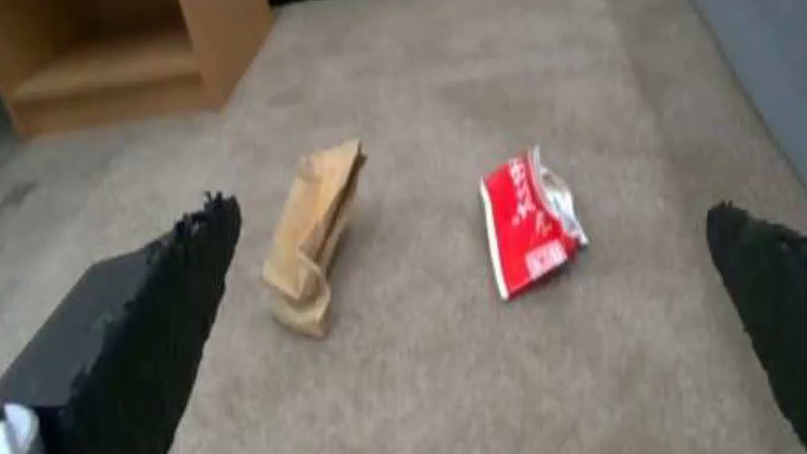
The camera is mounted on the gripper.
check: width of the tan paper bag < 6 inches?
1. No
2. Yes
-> 2
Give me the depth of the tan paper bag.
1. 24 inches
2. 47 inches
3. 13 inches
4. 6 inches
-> 1
